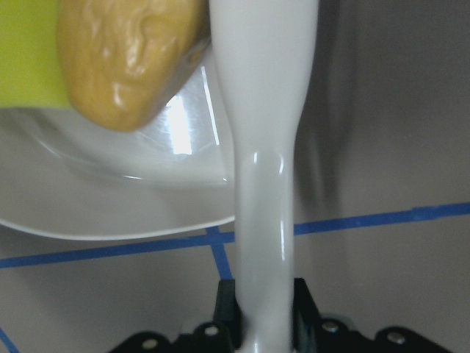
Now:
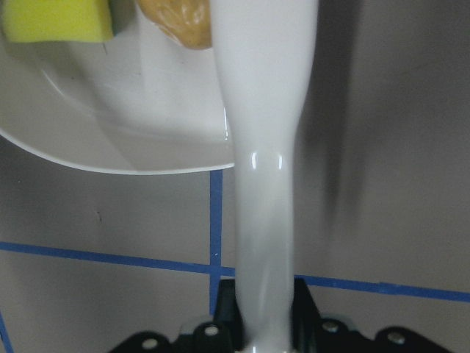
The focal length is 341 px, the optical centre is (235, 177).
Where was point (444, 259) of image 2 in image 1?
out of view
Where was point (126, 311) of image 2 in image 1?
[130, 306]
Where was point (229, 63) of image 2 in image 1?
moved
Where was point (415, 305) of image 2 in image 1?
[461, 226]
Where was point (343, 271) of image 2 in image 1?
[364, 205]
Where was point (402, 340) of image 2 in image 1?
on the gripper
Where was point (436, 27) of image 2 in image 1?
out of view
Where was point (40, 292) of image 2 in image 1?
[32, 306]
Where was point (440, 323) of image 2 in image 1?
out of view
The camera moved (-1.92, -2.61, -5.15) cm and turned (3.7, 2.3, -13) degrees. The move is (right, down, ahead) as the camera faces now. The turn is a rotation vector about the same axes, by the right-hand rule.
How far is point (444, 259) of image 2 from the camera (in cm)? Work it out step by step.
Match in image 1: out of view, so can't triangulate
Depth ≈ 25.9 cm
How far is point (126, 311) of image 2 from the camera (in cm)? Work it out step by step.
Match in image 1: (130, 306)
Lens distortion: small
With the camera's turn undone = (130, 306) rotated by (-3.7, -2.3, 13) degrees = (82, 304)
Shift in x = 82 - 126 = -44 px
Pixels from centre = 82 - 235 = -153 px
Depth = (focal length * move right - pixels from centre * move ahead) / shift = (341 * (-1.92) - (-153) * (-5.15)) / (-44) = (-654.72 - 787.95) / (-44) = -1442.67 / (-44) = 32.8 cm
